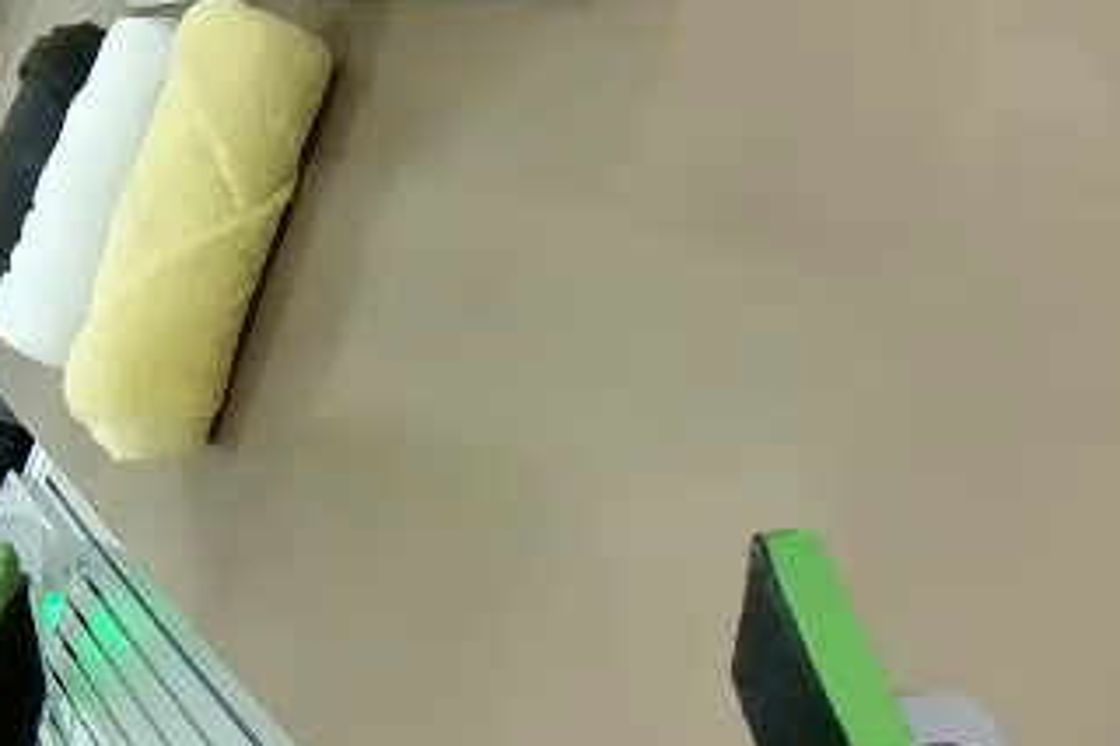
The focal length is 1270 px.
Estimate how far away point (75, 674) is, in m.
0.973
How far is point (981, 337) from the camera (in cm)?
30.6
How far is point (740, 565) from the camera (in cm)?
34.4
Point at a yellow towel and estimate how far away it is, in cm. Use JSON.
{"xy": [215, 169], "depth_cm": 59.0}
